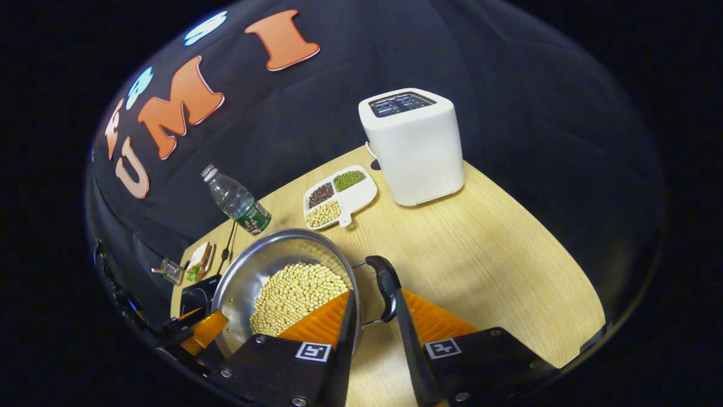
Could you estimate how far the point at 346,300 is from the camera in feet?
0.41

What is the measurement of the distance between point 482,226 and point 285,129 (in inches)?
24.13

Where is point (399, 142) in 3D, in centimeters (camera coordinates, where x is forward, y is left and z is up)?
(22.8, -4.7, 8.6)

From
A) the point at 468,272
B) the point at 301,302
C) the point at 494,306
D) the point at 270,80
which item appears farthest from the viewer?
the point at 270,80

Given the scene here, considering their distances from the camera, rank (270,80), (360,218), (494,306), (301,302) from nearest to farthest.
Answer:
(494,306), (301,302), (360,218), (270,80)

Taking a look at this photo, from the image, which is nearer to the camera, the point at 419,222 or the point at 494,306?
the point at 494,306

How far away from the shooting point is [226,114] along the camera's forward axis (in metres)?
0.46

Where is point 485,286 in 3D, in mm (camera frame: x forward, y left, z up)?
(174, -143, -110)

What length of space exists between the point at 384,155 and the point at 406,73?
52.4 cm

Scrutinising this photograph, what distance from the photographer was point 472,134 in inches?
25.88

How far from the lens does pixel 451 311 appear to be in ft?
0.56

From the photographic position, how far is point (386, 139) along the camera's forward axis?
0.747 feet

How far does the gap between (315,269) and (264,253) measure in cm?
9.8

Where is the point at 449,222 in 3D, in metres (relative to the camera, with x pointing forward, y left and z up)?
(0.263, -0.129, -0.031)

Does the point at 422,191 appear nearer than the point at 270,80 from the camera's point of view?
Yes

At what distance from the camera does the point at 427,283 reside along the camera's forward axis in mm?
211

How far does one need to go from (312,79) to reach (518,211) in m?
0.65

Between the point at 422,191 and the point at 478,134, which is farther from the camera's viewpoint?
the point at 478,134

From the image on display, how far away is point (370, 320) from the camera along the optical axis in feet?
0.65

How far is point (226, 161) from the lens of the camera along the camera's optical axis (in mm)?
557

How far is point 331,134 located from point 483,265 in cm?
60.5

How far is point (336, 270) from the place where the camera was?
9.77 inches

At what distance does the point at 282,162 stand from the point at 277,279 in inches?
18.86
